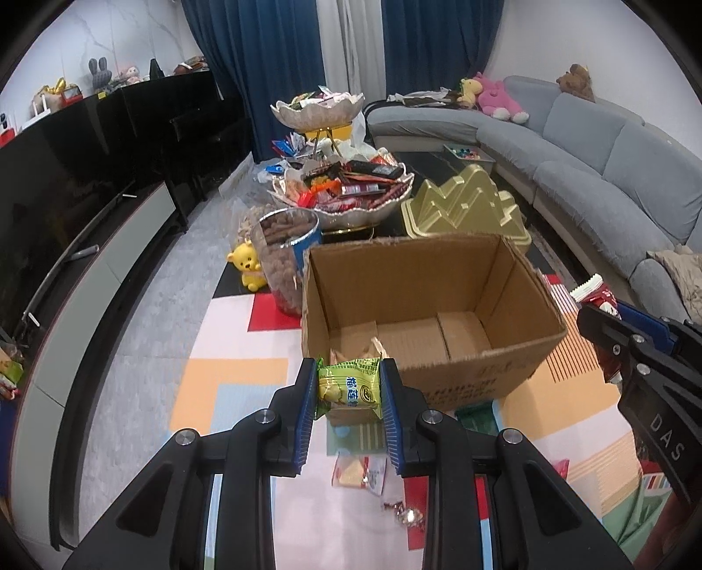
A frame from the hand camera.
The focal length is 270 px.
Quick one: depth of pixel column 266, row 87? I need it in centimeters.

177.7

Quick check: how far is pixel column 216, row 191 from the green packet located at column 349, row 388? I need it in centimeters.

230.2

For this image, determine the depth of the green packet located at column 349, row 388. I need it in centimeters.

11.1

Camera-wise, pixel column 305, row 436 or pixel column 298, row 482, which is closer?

pixel column 305, row 436

